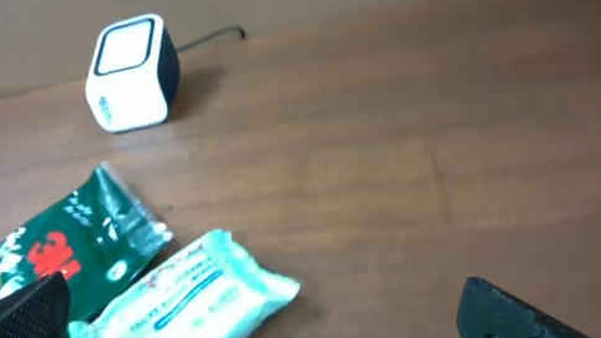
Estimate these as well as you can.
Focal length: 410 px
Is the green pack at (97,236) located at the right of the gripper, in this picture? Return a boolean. false
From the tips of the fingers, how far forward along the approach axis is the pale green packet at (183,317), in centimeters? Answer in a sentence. The along-axis distance from the fingertips to the pale green packet at (183,317) works out to 9.1 cm.
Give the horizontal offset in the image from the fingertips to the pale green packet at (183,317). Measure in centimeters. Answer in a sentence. The left/right gap between the gripper fingers and the pale green packet at (183,317) measures 4.5 cm left.
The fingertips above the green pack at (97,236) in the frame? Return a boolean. False.
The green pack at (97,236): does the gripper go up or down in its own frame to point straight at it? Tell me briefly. You'd move down.
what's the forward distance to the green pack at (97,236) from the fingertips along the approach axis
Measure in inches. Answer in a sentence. Ignoring sideways offset, the green pack at (97,236) is ahead of the fingertips along the gripper's axis by 7.4 in.
